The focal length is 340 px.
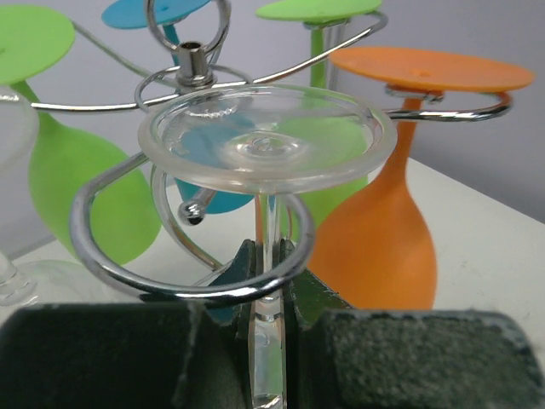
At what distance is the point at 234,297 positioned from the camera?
78mm

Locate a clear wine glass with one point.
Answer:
[266, 136]

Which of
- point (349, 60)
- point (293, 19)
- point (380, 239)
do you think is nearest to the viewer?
point (349, 60)

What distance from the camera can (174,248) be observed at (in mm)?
499

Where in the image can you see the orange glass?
[375, 246]

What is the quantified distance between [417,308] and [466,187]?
0.534 metres

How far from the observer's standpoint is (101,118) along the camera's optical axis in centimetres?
49.8

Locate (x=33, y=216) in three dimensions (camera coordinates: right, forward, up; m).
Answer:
(-0.363, 0.501, -0.012)

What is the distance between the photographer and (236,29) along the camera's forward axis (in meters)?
0.576

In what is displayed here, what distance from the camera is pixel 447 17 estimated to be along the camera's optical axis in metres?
0.555

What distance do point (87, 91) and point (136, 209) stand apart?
31.5 cm

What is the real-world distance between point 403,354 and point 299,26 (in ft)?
2.431

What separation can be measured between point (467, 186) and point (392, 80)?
647 millimetres

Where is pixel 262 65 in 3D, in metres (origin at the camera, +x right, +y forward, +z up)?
(-0.020, 0.655, 0.281)

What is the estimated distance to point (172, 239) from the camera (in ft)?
1.678

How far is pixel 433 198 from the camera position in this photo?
58.6 cm

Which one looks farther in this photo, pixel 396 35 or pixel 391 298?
pixel 396 35

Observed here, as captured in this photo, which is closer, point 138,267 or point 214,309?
point 214,309

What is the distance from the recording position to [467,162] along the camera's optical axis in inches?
25.18
